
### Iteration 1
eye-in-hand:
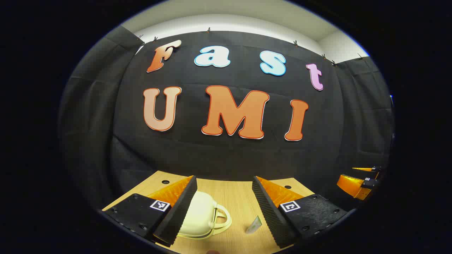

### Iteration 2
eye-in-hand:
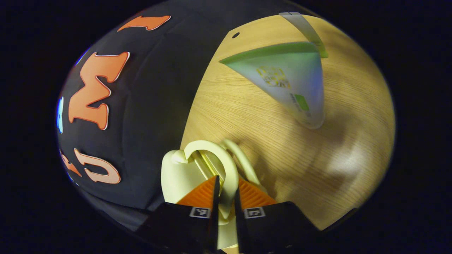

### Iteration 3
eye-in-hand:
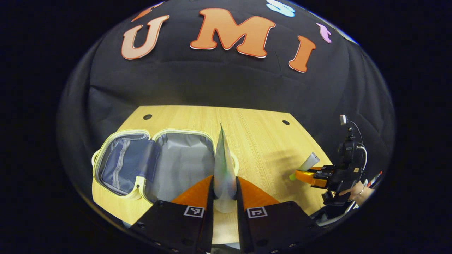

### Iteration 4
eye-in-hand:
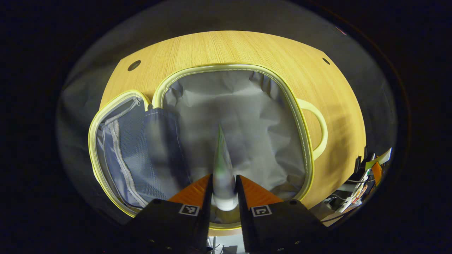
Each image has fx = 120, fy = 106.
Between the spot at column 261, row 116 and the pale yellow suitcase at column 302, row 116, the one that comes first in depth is the pale yellow suitcase at column 302, row 116.
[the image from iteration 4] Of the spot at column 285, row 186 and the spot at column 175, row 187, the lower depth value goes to the spot at column 175, row 187.
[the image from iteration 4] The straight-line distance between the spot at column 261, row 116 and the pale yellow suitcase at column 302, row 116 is 0.086 m.
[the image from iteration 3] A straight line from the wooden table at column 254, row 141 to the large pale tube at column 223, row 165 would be 0.412 m long.
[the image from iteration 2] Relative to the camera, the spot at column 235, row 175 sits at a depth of 0.116 m.
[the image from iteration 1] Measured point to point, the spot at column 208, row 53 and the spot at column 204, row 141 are 0.617 m apart.
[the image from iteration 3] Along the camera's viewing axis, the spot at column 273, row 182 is 0.325 m out.
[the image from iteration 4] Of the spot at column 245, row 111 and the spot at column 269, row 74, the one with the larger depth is the spot at column 245, row 111.
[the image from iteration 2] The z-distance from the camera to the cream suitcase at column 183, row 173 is 0.160 m.
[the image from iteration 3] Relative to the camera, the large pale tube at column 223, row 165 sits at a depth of 0.111 m.
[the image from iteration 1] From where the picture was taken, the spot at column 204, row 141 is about 0.649 m away.
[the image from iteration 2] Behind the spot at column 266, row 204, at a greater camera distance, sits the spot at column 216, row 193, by 0.021 m.
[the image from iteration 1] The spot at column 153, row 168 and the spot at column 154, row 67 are 0.845 m apart.
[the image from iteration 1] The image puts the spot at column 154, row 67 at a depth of 0.560 m.
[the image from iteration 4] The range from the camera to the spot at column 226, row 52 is 0.254 m.
